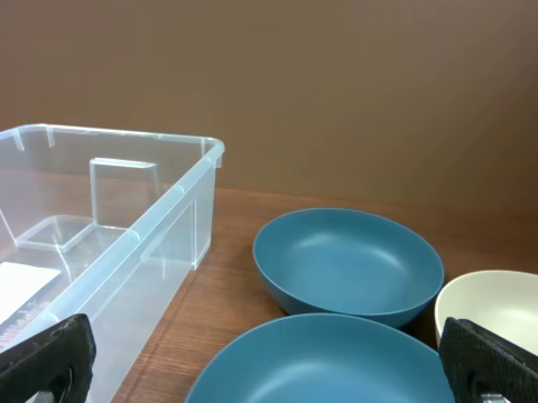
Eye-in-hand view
Measured against the claw, the light blue bowl seen at <345, 263> lies right.
The forward distance from the fingertips along the gripper's axis to the light blue bowl seen at <345, 263> is 30.2 cm.
